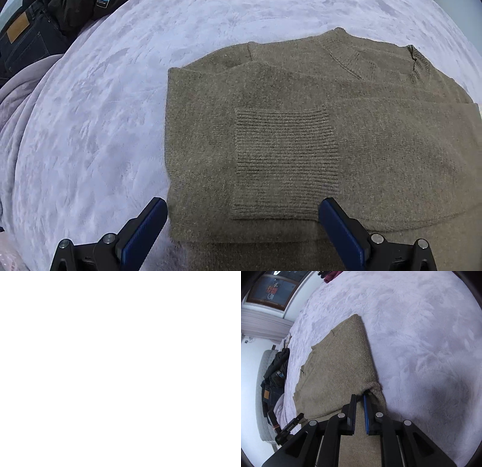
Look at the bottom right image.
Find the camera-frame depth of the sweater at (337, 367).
0.169 metres
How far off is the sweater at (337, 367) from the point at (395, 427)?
0.138 metres
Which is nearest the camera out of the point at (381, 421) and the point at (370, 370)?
the point at (381, 421)
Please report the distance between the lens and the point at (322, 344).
0.230 metres
